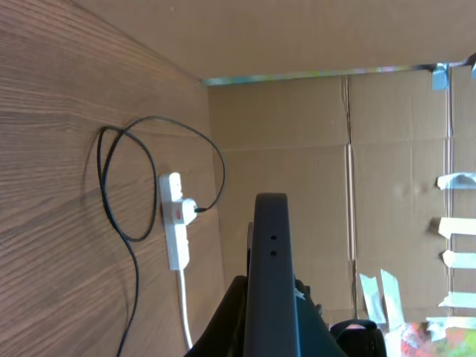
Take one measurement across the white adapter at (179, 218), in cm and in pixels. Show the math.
Physical size ≈ 20.7 cm
Opposite edges: (175, 172), (185, 267)
Apparent size = √((185 − 175)² + (267 − 172)²) = 96 px
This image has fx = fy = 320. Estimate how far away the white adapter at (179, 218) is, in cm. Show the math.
Depth = focal length × physical size ÷ apparent size = 320 × 20.7 ÷ 96 = 69.0 cm
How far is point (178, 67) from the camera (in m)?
0.788
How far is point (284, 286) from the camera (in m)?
0.080
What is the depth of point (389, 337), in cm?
105.6
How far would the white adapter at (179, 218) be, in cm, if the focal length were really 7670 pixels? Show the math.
Depth = focal length × physical size ÷ apparent size = 7670 × 20.7 ÷ 96 = 1653.8 cm
